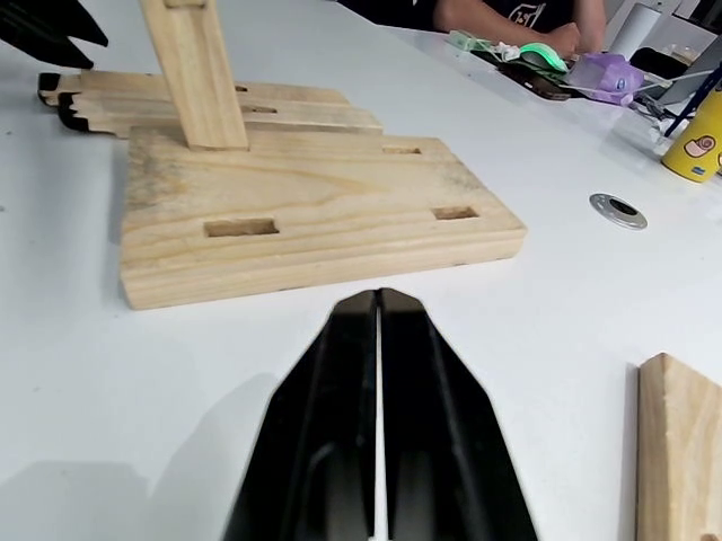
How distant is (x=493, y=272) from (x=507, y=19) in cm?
92.2

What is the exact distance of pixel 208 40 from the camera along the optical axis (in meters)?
0.19

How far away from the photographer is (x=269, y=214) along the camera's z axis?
0.19 metres

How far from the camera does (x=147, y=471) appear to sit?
0.386 ft

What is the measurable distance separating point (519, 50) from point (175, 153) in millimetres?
851

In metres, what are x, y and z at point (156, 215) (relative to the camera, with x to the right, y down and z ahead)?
(-0.105, -0.036, 0.171)

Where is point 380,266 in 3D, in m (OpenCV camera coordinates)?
(0.008, -0.012, 0.201)

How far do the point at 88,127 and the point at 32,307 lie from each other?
16.1 centimetres

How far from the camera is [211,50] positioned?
0.625 feet

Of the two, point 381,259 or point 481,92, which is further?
point 481,92

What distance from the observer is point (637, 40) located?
107.7 centimetres

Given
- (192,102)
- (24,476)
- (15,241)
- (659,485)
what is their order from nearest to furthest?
(24,476)
(659,485)
(15,241)
(192,102)

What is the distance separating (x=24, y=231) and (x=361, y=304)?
0.645 ft

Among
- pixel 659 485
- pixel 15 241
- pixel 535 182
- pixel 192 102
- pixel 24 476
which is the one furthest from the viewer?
pixel 535 182

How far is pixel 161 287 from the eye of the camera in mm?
156

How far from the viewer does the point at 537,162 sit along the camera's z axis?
39.0 cm

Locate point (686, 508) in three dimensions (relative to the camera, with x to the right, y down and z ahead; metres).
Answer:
(0.124, 0.087, 0.130)

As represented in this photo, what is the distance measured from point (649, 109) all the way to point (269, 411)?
0.99m

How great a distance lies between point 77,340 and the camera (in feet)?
0.47

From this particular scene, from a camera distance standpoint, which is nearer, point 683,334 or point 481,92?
point 683,334

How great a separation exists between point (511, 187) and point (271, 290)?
261 mm

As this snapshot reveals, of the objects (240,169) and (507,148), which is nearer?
(240,169)

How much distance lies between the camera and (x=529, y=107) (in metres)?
0.55
